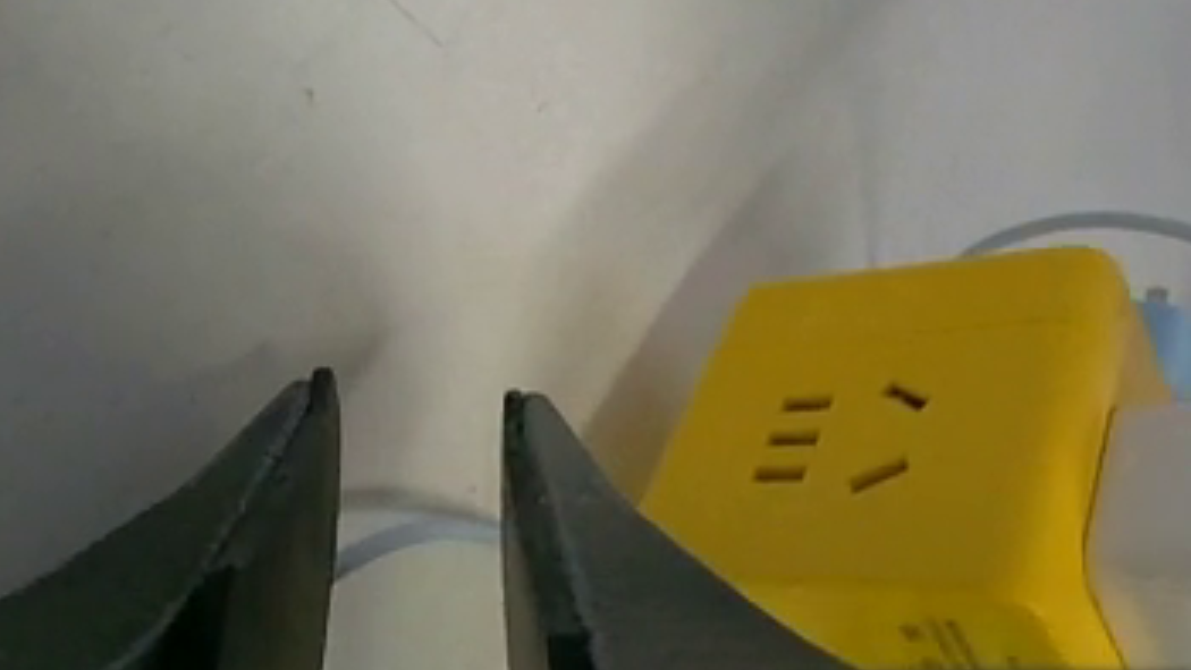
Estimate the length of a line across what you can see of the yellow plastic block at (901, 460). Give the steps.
True size ≈ 5.6 cm
Endpoints: (661, 460), (1100, 460)
Apparent size = 1100 - 661 = 439 px
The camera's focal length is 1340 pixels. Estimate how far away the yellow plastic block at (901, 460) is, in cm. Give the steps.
Depth = focal length × true size / apparent size = 1340 × 5.6 / 439 = 17.1 cm
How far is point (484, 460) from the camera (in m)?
0.19
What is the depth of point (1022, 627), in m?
0.14
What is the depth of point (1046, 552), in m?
0.14
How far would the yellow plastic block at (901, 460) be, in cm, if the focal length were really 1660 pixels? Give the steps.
Depth = focal length × true size / apparent size = 1660 × 5.6 / 439 = 21.2 cm
